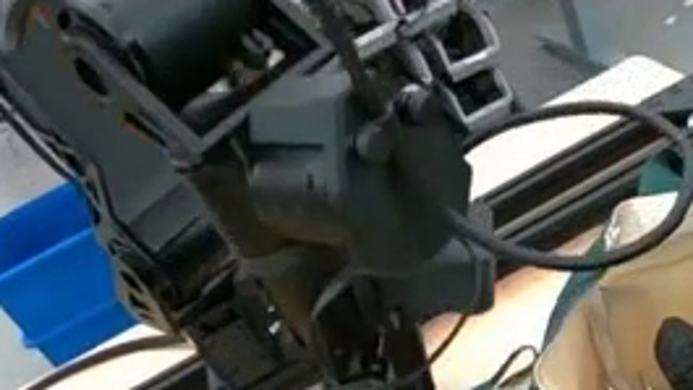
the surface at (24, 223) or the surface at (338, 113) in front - The surface at (338, 113)
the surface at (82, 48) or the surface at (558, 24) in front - The surface at (82, 48)
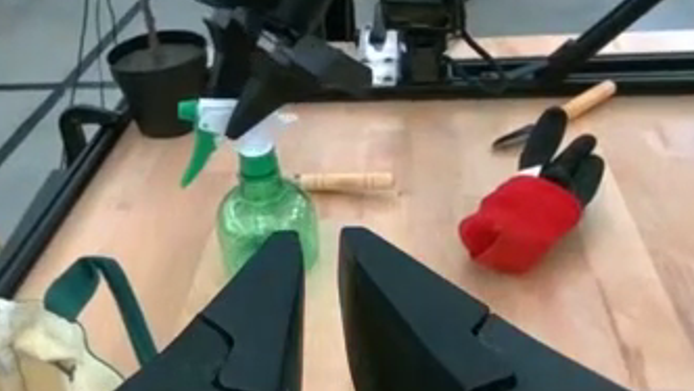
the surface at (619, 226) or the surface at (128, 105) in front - The surface at (619, 226)
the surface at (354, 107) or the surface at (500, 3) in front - The surface at (354, 107)
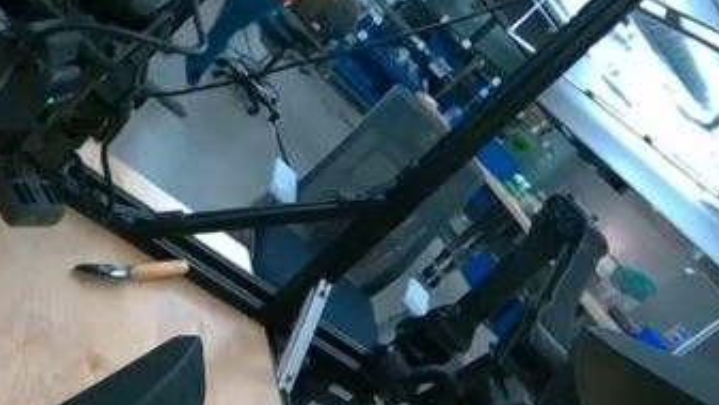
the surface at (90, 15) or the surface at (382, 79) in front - The surface at (90, 15)
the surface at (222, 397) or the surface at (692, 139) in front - The surface at (222, 397)
